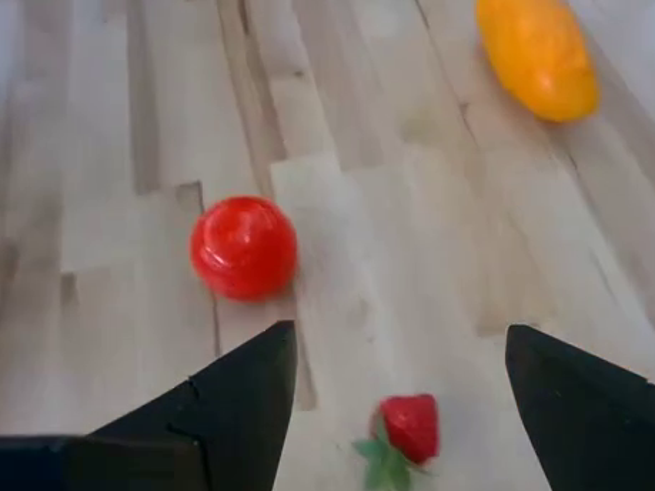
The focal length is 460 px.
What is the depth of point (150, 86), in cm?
33.0
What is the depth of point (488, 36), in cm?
30.5
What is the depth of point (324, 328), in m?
0.245
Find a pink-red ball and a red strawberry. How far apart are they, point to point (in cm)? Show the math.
Pink-red ball: at (244, 246), depth ≈ 22.4 cm
Red strawberry: at (407, 427), depth ≈ 19.6 cm
Offset across the image ≈ 10.9 cm
Depth offset = 22.4 − 19.6 = 2.8 cm
Total distance = √(offset across the image² + depth offset²) = √(10.9² + 2.8²) = 11.3 cm
